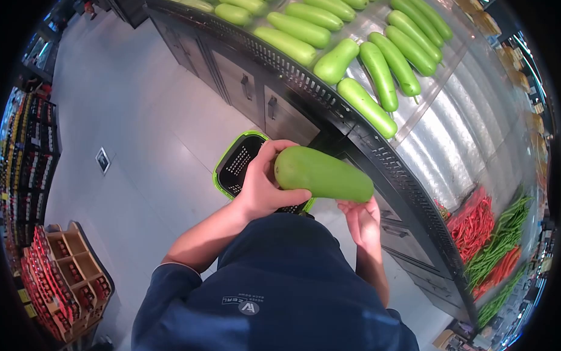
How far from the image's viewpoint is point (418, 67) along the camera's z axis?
0.399m

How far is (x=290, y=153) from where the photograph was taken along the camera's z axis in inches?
9.98

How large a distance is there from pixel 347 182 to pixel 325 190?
0.153 feet

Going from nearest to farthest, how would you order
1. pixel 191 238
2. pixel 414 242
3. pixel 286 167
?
1. pixel 286 167
2. pixel 191 238
3. pixel 414 242

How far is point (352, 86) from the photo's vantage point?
1.475 ft

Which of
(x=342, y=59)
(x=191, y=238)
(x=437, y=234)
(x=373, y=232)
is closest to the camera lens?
(x=191, y=238)

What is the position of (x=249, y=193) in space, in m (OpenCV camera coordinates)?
(-0.045, 0.026, 0.264)

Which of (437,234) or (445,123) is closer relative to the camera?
(445,123)

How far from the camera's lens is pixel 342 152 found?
0.664 meters

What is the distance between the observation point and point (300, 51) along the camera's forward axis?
1.467 feet

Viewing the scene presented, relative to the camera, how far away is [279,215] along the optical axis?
0.485 metres

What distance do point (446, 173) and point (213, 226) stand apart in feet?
2.470

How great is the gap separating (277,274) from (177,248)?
201mm

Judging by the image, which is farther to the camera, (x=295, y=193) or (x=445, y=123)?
(x=445, y=123)

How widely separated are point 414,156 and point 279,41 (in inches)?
22.40

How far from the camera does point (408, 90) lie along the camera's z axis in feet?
1.332

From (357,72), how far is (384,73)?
100 mm

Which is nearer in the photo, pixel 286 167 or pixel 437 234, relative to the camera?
pixel 286 167

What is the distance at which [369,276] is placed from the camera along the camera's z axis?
0.360 metres

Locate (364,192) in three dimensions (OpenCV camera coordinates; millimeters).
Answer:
(154, 30, 313)

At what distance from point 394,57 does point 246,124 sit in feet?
4.266

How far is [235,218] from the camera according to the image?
0.907 feet

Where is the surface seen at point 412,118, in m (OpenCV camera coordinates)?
(0.419, -0.185, 0.458)
